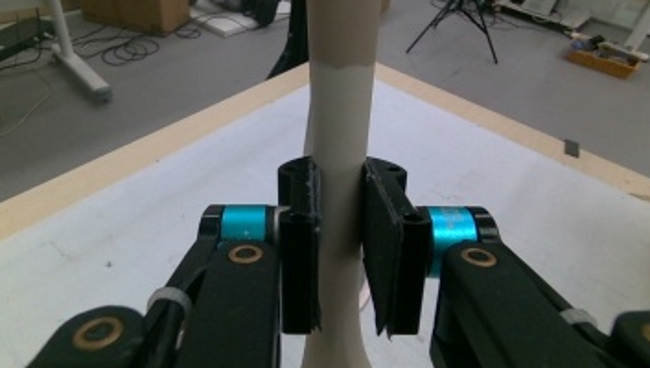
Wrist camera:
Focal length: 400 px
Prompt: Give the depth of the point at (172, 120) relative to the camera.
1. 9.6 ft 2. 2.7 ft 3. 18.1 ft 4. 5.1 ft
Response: 4. 5.1 ft

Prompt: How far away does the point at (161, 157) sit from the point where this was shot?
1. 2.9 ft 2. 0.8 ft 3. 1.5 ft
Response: 3. 1.5 ft

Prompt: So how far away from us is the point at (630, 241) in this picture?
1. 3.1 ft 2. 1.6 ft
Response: 2. 1.6 ft

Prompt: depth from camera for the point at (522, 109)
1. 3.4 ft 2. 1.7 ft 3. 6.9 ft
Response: 3. 6.9 ft

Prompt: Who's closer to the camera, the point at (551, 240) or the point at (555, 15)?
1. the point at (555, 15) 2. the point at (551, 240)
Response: 2. the point at (551, 240)

